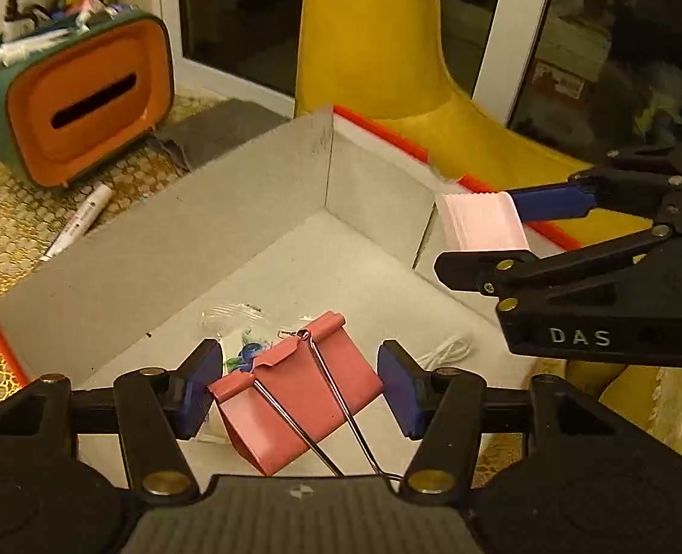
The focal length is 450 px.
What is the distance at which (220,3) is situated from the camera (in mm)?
1412

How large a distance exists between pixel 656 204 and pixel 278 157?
244 millimetres

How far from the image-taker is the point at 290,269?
0.359m

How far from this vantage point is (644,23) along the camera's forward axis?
756mm

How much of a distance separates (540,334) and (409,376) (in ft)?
0.168

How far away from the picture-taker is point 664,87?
86.1 centimetres

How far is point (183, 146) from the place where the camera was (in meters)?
0.428

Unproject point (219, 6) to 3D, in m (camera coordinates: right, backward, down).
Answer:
(-0.435, -1.413, -0.997)

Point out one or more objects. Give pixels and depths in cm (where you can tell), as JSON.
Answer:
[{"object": "white marker", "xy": [81, 217], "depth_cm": 34.9}, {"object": "coiled white cord", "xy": [450, 353]}, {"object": "clear plastic packet", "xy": [244, 334]}, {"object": "open grey cardboard box", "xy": [244, 208], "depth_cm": 31.4}, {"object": "pink binder clip", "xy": [299, 395]}]

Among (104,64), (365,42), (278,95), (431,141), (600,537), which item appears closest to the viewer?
(600,537)

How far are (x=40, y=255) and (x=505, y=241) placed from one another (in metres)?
0.365

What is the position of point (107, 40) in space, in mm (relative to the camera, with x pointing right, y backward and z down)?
(-208, -327, -211)

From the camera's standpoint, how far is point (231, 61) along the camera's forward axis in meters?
1.391

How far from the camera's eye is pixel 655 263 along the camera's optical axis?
0.114m

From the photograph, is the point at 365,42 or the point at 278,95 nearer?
the point at 365,42

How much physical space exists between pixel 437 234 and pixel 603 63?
3.044ft

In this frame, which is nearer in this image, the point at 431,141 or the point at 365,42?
the point at 365,42

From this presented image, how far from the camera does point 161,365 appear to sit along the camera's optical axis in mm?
291
